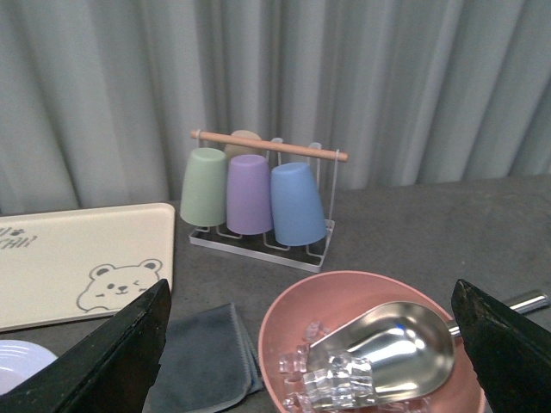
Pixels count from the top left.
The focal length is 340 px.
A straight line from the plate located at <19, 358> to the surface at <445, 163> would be 34.3 inches long.
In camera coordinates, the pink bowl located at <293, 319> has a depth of 15.2 inches.
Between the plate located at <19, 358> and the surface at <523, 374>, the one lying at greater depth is the plate located at <19, 358>.
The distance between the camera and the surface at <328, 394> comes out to 13.0 inches.
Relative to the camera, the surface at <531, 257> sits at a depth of 23.4 inches.
